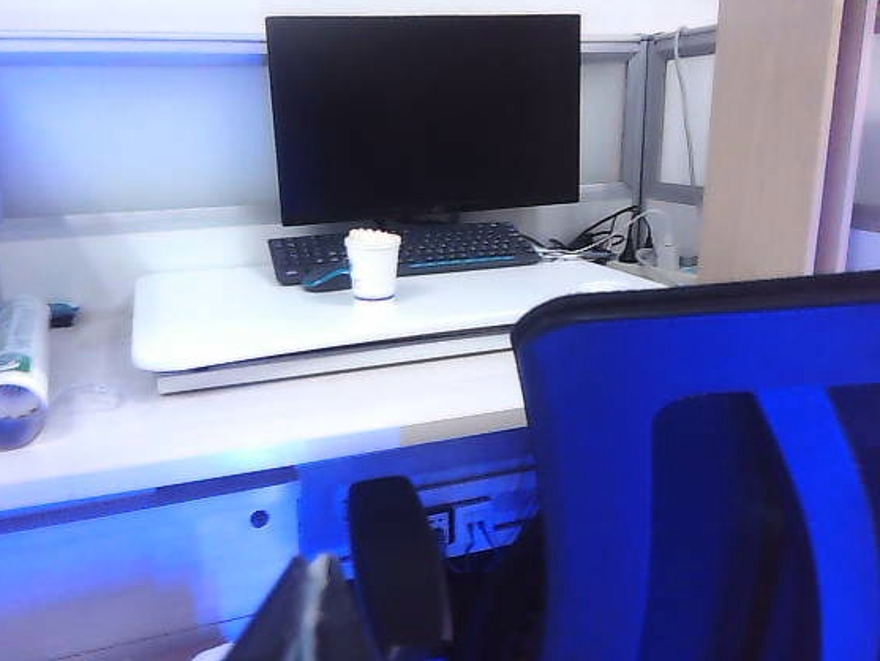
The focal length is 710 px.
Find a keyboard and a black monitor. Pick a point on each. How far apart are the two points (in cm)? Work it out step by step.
Keyboard: at (435, 249), depth ≈ 119.6 cm
Black monitor: at (408, 116), depth ≈ 114.7 cm
Offset in the image plane ≈ 21.5 cm
Depth offset = 119.6 - 114.7 = 4.9 cm
Total distance = √(offset in the image plane² + depth offset²) = √(21.5² + 4.9²) = 22.1 cm
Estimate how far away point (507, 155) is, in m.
1.209
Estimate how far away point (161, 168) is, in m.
1.273
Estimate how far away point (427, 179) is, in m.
1.179
